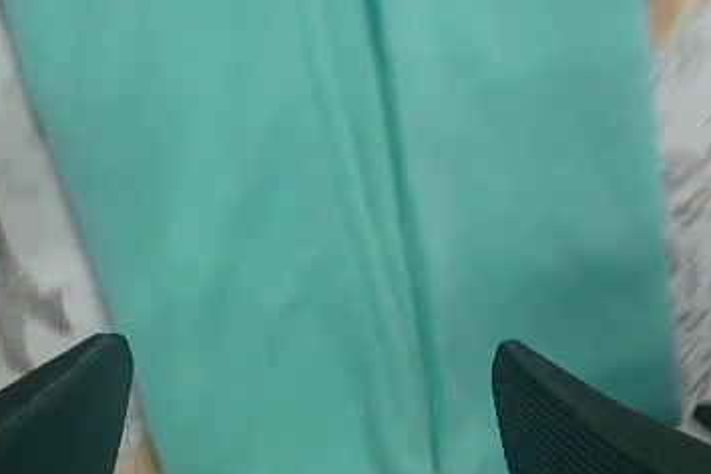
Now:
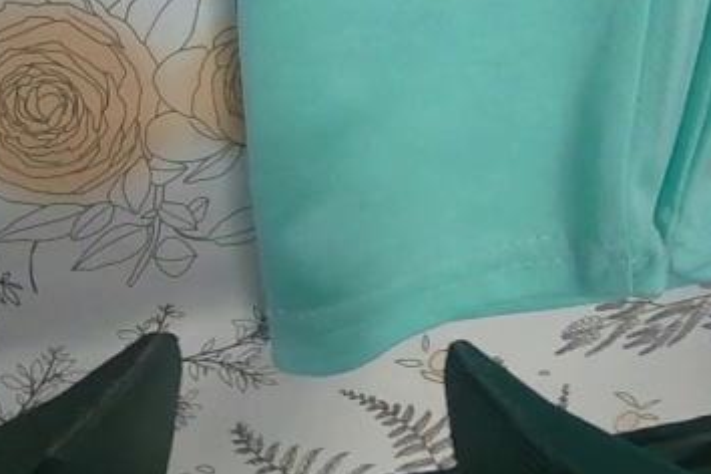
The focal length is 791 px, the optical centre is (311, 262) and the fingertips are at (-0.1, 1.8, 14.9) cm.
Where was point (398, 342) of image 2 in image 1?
out of view
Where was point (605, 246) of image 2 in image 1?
out of view
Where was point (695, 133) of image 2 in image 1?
[436, 409]
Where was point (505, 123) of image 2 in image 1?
[322, 437]
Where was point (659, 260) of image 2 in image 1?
out of view
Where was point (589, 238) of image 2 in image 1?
out of view
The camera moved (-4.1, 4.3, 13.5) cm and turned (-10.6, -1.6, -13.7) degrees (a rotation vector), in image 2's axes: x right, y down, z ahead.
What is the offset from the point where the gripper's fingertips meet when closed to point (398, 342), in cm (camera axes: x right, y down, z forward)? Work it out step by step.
In image 1: out of view, so can't triangulate
Depth by eye ≈ 19.3 cm
Right of the camera = (x − centre x) × depth / focal length = (398 − 311) × 19.3 / 791 = 2.1 cm
Down from the camera = (y − centre y) × depth / focal length = (342 − 262) × 19.3 / 791 = 2.0 cm
Offset = (right, down, depth) − fingertips = (2.1, 2.0, 19.3) − (-0.1, 1.8, 14.9) = (2.2, 0.2, 4.4) cm
Between the fingers? no
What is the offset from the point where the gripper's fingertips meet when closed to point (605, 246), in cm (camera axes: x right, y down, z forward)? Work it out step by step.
In image 1: out of view, so can't triangulate
Depth by eye ≈ 19.0 cm
Right of the camera = (x − centre x) × depth / focal length = (605 − 311) × 19.0 / 791 = 7.1 cm
Down from the camera = (y − centre y) × depth / focal length = (246 − 262) × 19.0 / 791 = -0.4 cm
Offset = (right, down, depth) − fingertips = (7.1, -0.4, 19.0) − (-0.1, 1.8, 14.9) = (7.2, -2.2, 4.1) cm
Between the fingers? no
